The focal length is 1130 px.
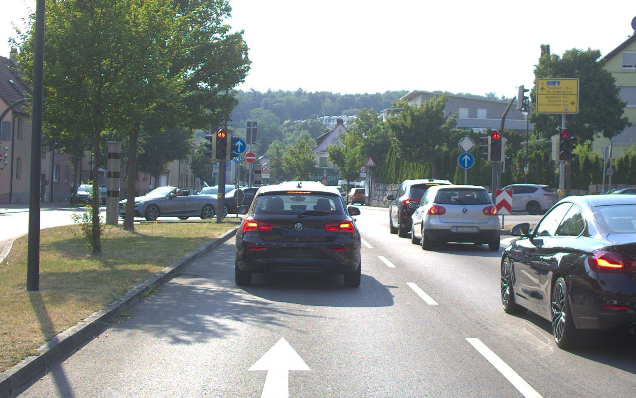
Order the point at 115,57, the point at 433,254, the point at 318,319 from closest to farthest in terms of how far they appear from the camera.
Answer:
the point at 318,319, the point at 115,57, the point at 433,254

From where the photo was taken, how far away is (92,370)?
8.88m

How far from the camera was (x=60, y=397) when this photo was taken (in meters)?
7.91

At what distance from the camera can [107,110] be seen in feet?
63.1

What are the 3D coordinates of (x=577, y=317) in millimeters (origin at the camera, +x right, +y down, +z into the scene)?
(2274, 1058, 9867)

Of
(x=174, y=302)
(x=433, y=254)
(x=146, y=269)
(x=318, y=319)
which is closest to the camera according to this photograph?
(x=318, y=319)

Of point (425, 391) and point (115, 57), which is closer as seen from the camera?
point (425, 391)

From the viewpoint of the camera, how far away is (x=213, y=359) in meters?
9.49

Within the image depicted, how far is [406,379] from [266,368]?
3.79ft

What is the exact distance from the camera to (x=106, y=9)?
19.7 meters

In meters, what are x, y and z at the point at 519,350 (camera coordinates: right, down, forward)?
(1.85, 1.40, 10.32)

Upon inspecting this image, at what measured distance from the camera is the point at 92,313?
1145 centimetres

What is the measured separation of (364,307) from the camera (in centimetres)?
1357

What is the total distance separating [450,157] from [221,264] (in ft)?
195

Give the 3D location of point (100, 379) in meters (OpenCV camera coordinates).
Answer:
(-1.61, 1.37, 8.51)

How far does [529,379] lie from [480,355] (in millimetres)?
1162

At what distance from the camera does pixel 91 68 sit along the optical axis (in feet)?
62.2

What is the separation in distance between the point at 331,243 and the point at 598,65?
55.0 m

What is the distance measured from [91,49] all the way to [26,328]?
30.3 ft

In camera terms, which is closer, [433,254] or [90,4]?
[90,4]

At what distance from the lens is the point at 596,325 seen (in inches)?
369

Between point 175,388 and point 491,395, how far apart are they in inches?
89.0

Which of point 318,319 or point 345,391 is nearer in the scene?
point 345,391
